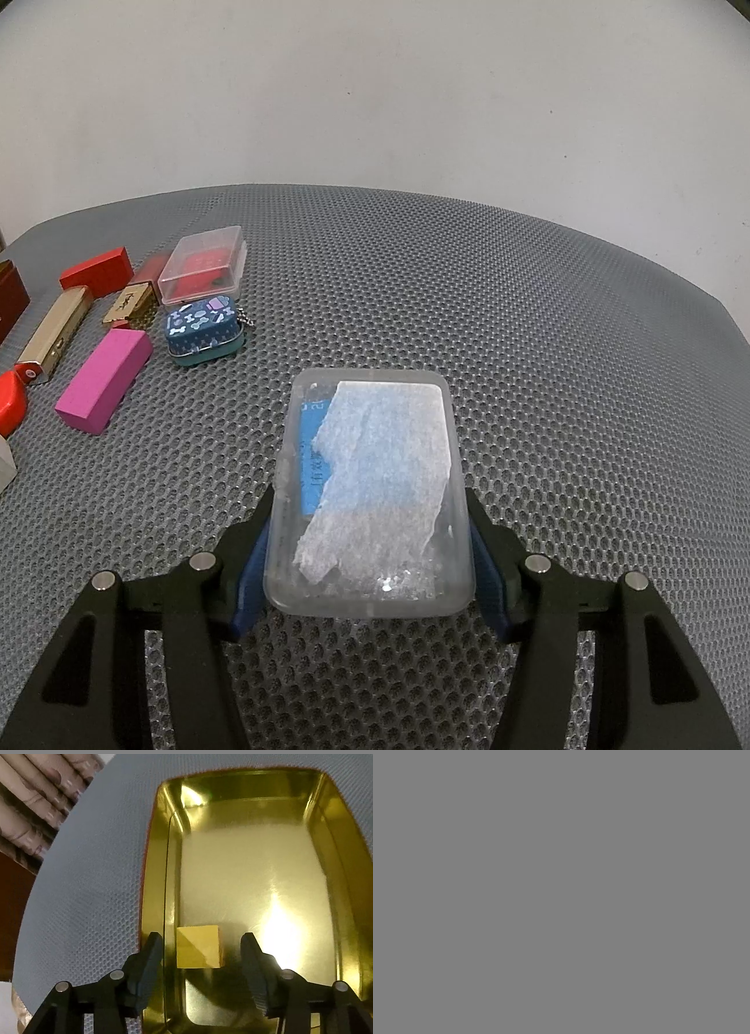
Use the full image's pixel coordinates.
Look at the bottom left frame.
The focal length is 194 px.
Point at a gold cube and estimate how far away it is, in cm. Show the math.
Location: (198, 947)
Edges: (175, 948), (221, 946)
Size in the image = sqrt((221 - 175)^2 + (948 - 946)^2) = 46 px
Real size ≈ 3.0 cm
Depth = focal length * real size / size in the image = 194 * 3.0 / 46 = 12.7 cm
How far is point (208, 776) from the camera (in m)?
0.174
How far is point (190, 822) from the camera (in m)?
0.203
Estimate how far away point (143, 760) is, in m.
0.270
